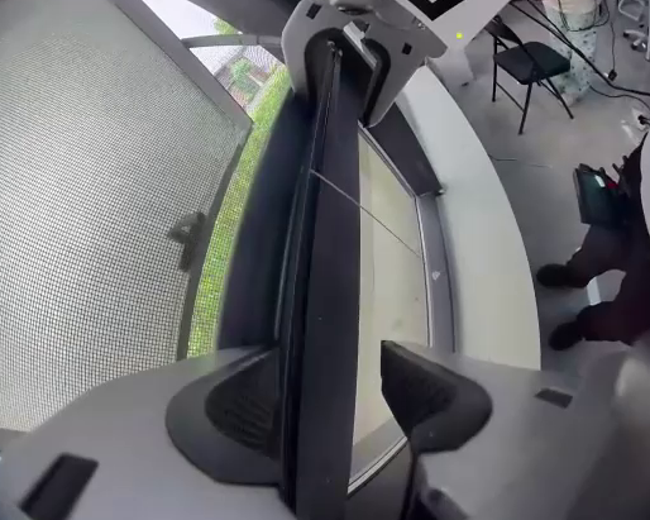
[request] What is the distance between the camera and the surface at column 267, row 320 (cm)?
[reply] 10.1cm.
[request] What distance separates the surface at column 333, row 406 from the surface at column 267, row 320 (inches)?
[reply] 3.5in.
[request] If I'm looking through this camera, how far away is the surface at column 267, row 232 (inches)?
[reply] 4.3in.
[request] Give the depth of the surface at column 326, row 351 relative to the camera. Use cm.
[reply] 13.4cm.
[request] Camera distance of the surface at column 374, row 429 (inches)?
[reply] 22.4in.
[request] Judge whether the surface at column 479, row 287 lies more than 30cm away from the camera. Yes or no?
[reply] Yes.
